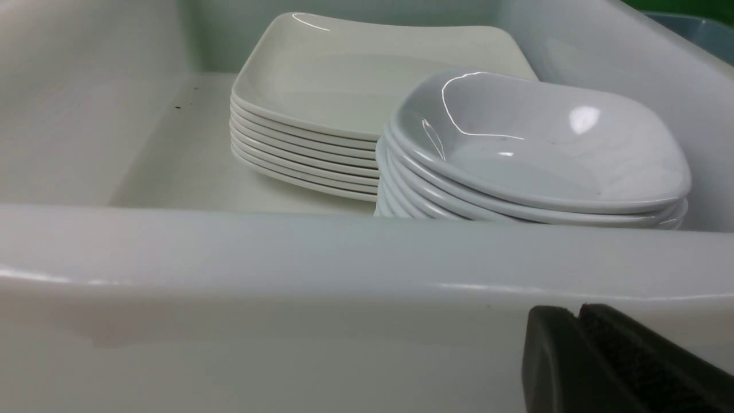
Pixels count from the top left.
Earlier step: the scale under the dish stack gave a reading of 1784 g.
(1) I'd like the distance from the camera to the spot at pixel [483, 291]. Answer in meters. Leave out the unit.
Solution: 0.127
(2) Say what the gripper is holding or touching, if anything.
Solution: Nothing visible
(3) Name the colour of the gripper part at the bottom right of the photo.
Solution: Black
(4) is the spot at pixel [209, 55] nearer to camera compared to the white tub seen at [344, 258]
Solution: no
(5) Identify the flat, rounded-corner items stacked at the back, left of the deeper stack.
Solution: They are a stack of squarish plates with rounded corners.
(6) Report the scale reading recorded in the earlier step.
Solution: The scale reading was 1784 g.
